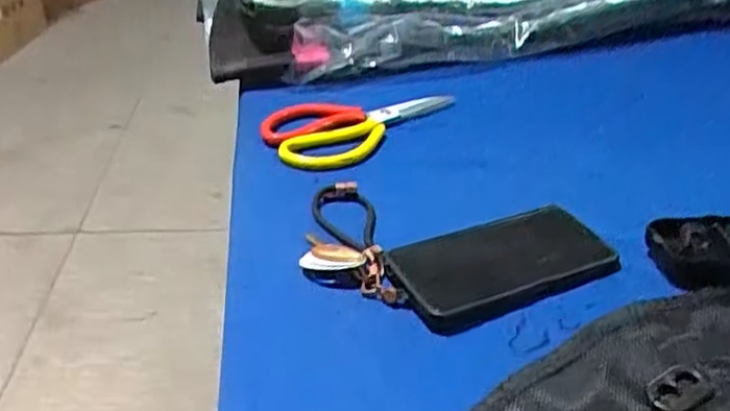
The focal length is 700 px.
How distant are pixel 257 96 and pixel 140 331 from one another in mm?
990

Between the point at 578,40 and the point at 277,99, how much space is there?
395 millimetres

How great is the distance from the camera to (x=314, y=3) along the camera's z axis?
822mm

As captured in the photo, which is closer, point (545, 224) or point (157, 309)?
point (545, 224)

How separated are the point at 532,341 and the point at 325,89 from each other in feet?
1.348

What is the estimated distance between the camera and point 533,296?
48.9 cm

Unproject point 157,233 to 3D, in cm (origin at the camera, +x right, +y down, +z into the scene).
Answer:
(-54.8, 7.3, 185.1)

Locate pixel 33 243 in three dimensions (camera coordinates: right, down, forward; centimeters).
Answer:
(-83.4, 9.6, 176.1)

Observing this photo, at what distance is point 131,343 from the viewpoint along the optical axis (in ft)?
5.057

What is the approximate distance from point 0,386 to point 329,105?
104.2 centimetres

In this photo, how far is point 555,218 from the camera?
1.780ft

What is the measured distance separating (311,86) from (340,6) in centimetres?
10.4

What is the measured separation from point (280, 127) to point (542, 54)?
37.4 centimetres

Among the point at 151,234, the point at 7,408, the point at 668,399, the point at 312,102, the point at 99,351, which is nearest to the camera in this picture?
the point at 668,399

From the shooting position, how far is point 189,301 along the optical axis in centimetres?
163.1

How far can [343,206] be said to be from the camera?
0.582 metres

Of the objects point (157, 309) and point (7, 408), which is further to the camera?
point (157, 309)

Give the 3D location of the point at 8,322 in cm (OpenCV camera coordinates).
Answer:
(-78.5, 25.9, 154.2)

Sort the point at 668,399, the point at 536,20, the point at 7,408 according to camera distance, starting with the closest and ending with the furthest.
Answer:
the point at 668,399
the point at 536,20
the point at 7,408

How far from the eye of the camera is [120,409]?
1.325 meters

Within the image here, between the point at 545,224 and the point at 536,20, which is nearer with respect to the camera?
the point at 545,224

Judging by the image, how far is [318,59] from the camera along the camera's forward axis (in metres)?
0.773

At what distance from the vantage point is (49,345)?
1.462m
